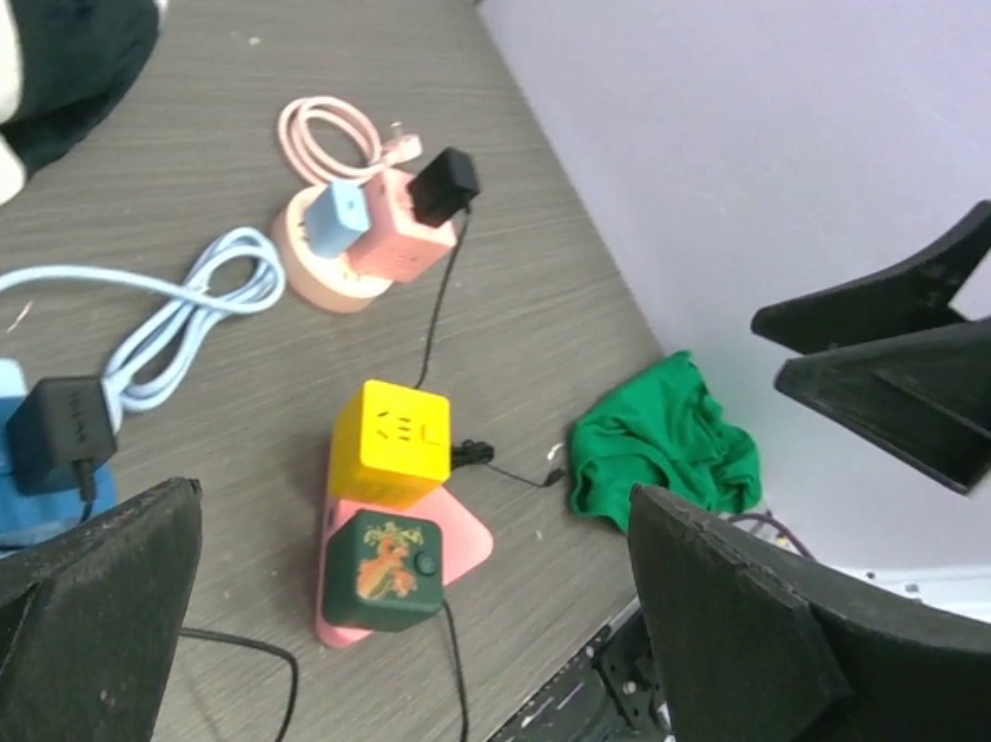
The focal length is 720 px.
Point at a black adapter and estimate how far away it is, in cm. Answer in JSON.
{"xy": [442, 189], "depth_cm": 51.1}
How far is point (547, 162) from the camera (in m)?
0.880
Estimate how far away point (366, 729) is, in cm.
45.2
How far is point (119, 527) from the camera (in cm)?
11.0
